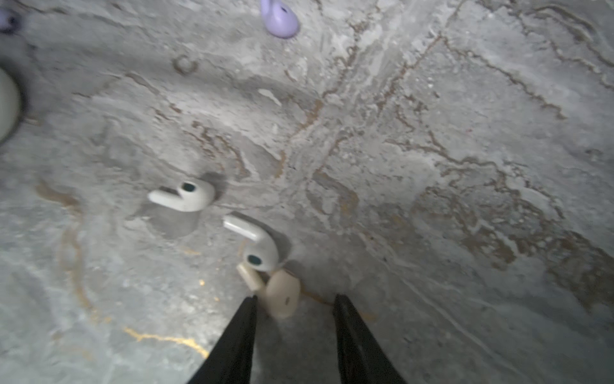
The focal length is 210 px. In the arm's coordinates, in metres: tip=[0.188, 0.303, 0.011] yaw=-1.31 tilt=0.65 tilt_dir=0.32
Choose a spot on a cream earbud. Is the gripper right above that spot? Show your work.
Cream earbud: at (282, 294)
Where the gripper would land: (293, 306)
Gap right in the image ≈ -0.005 m
Gap up in the image ≈ 0.004 m
Image right, in the arm's axes = (cos(yaw), sin(yaw)) = (cos(-1.31), sin(-1.31)) = (0.258, -0.966)
Image up, in the arm's axes = (-sin(yaw), cos(yaw)) = (0.966, 0.258)
Move = gap right × image right + gap up × image up = -0.005 × (0.258, -0.966) + 0.004 × (0.966, 0.258) = (0.003, 0.006) m
New position = tip + move = (0.188, 0.303) + (0.003, 0.006) = (0.191, 0.309) m
Length of the move = √(0.003² + 0.006²) = 0.007 m
Lined up (within 0.02 m)? 0.007 < 0.02, so yes
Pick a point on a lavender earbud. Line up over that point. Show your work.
Lavender earbud: at (279, 16)
Where the gripper would land: (293, 306)
Gap right in the image ≈ -0.006 m
Gap up in the image ≈ 0.131 m
Image right, in the arm's axes = (cos(yaw), sin(yaw)) = (cos(-1.31), sin(-1.31)) = (0.258, -0.966)
Image up, in the arm's axes = (-sin(yaw), cos(yaw)) = (0.966, 0.258)
Move = gap right × image right + gap up × image up = -0.006 × (0.258, -0.966) + 0.131 × (0.966, 0.258) = (0.125, 0.040) m
New position = tip + move = (0.188, 0.303) + (0.125, 0.040) = (0.313, 0.343) m
Length of the move = √(0.125² + 0.040²) = 0.131 m
Lined up before the move (within 0.02 m)? 0.131 ≥ 0.02, so no
